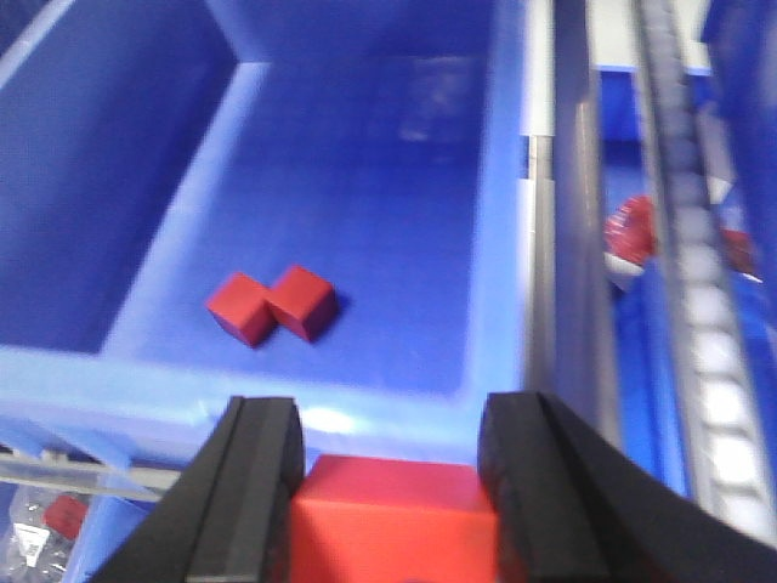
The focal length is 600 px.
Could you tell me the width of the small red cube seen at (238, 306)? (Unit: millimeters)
It's about 47 millimeters across.
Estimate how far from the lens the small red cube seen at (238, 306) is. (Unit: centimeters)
Estimated at 43 centimeters.
